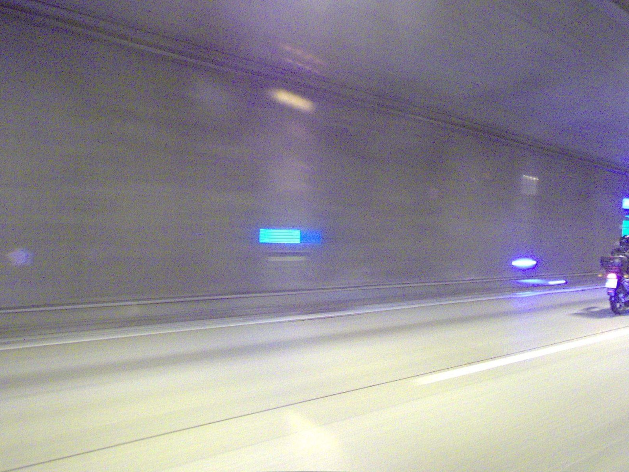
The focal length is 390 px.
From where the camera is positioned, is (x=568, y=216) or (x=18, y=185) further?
(x=568, y=216)

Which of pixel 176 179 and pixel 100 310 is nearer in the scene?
pixel 100 310

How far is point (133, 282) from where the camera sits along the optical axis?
736cm

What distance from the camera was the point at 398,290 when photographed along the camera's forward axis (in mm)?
10333

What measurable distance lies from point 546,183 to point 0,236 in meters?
17.2

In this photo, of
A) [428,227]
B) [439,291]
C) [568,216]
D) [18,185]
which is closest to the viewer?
[18,185]

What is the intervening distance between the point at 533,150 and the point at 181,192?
1323cm

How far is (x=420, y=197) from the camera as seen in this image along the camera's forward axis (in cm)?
1154

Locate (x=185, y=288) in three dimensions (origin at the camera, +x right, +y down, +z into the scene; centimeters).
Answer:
(-265, 104, 793)

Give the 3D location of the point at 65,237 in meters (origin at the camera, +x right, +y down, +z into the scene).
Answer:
(-4.39, 0.03, 6.75)

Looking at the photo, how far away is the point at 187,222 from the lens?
7911mm

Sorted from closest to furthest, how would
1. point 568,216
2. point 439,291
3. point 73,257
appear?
1. point 73,257
2. point 439,291
3. point 568,216

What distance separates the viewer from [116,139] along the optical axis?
23.4ft

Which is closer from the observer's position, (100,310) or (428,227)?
(100,310)

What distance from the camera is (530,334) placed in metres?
6.40

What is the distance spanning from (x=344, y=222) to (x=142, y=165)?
16.3 ft

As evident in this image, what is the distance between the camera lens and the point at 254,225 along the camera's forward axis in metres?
8.70

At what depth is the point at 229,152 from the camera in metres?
8.29

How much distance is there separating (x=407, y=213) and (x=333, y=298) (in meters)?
3.85

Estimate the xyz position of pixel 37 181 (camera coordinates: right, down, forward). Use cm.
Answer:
(-472, -88, 653)

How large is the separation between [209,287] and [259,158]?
9.70 feet

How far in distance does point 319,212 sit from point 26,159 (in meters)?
5.96

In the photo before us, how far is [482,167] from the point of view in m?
13.2
